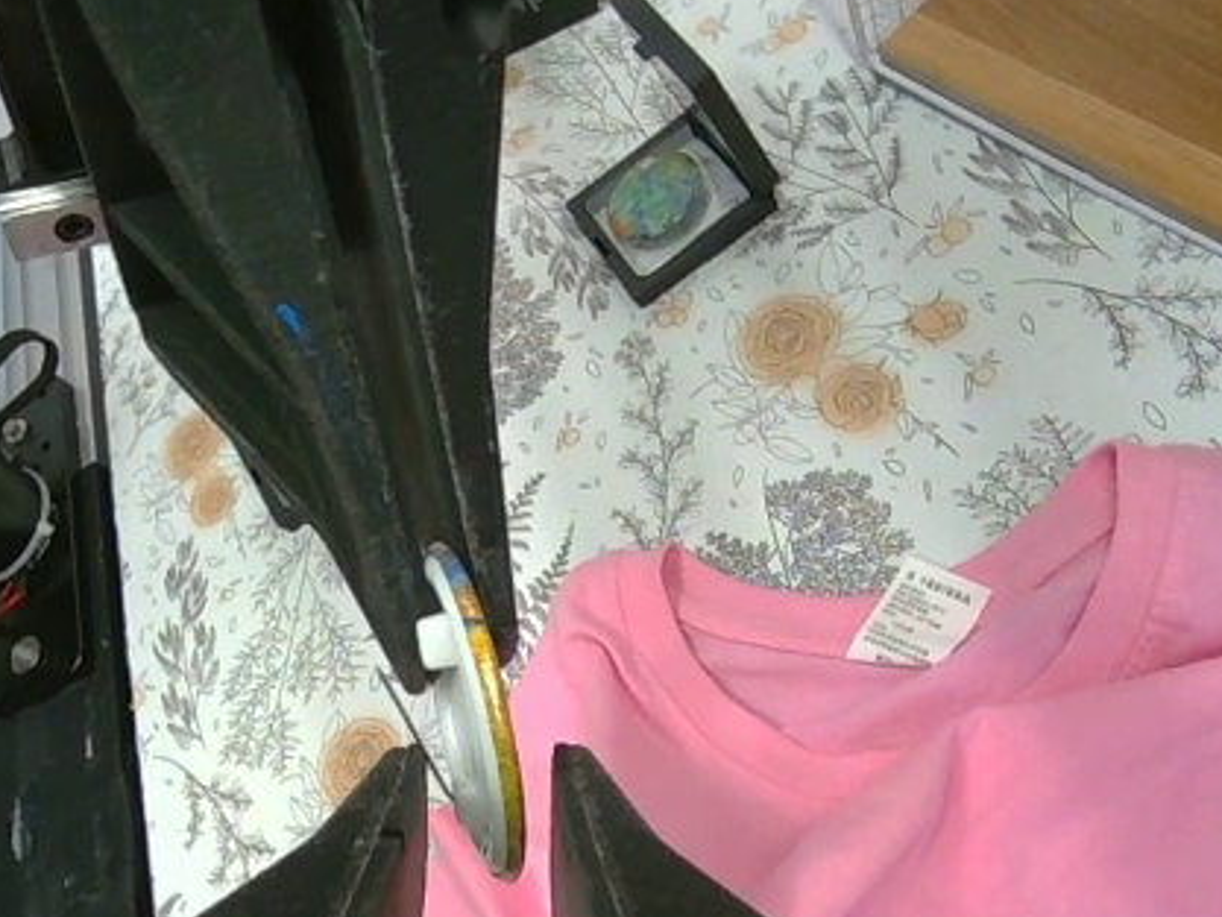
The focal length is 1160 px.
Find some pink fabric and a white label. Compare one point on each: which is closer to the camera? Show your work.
Pink fabric: at (1164, 763), depth ≈ 32.9 cm
White label: at (930, 607), depth ≈ 37.6 cm
Compare the depths: 32.9 < 37.6
Answer: pink fabric
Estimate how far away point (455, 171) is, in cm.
13.1
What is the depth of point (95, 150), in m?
0.15
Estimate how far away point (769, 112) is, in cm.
48.6
